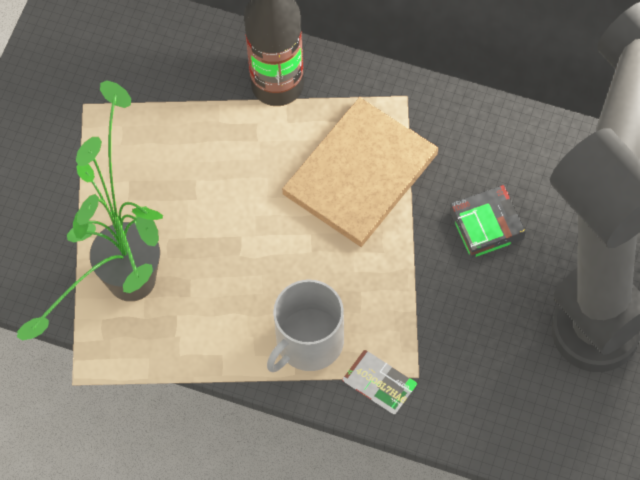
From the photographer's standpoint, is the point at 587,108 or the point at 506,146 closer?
the point at 506,146

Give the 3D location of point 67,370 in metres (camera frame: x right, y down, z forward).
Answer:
(-0.428, 0.221, 3.275)

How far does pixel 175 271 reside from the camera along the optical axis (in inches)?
104.31

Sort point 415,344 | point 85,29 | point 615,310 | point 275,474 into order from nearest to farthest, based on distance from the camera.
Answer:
point 615,310 → point 415,344 → point 85,29 → point 275,474

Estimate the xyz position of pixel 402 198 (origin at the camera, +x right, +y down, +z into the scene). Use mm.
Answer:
(115, -58, 2689)

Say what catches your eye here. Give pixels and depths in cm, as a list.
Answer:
- box (487, 221): 264.2 cm
- card (379, 381): 257.6 cm

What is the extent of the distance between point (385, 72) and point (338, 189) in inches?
8.24

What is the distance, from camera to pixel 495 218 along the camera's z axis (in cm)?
264.3

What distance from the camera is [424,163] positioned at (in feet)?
8.82

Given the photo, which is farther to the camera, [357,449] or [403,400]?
[357,449]

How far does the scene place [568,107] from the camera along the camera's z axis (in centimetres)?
300.6

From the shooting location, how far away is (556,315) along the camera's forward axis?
2.58 meters

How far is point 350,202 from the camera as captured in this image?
266.5cm

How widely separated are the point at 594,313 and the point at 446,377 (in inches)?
9.40

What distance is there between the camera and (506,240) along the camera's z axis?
2639 mm

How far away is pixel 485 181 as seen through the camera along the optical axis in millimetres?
2698

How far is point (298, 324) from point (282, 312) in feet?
0.14

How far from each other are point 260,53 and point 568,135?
0.46 metres
